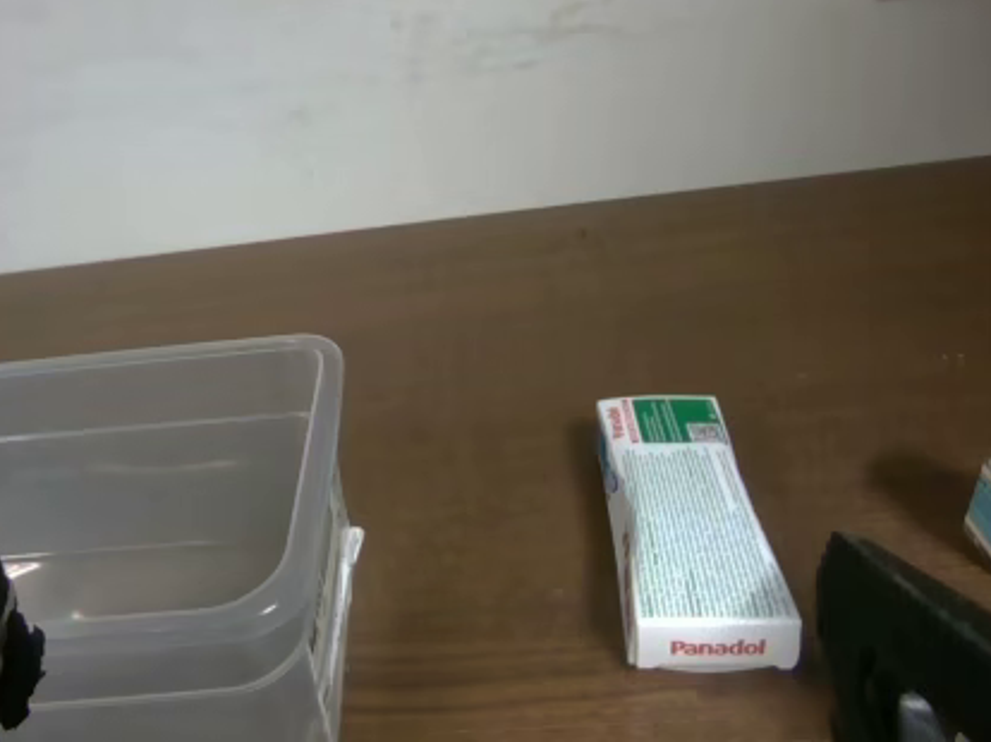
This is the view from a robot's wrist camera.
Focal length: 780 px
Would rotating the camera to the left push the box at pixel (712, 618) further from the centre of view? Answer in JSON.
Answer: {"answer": "yes"}
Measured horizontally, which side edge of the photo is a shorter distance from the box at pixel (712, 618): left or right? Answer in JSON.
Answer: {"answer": "right"}
